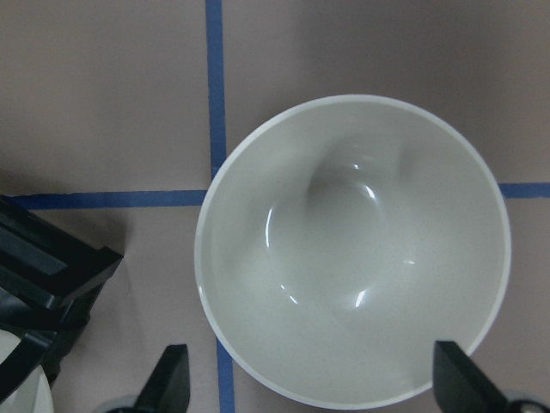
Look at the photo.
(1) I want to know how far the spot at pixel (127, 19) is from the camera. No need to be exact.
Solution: 24 centimeters
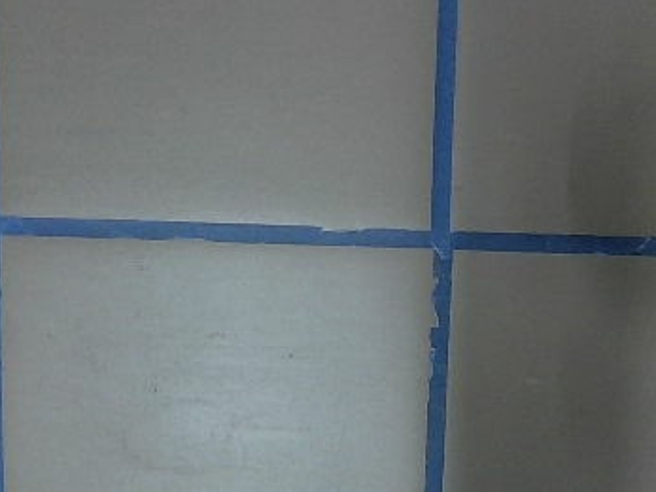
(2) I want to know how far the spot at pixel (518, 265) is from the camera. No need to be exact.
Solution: 45 centimeters
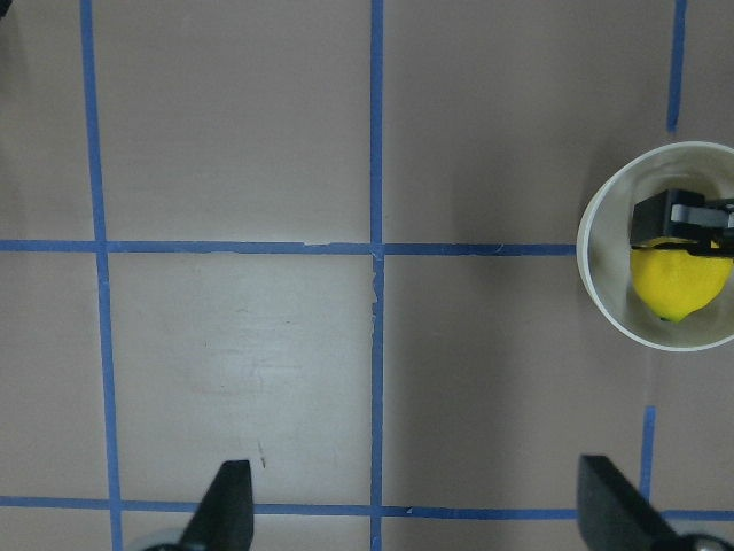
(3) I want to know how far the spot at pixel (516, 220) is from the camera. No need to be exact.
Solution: 45 centimeters
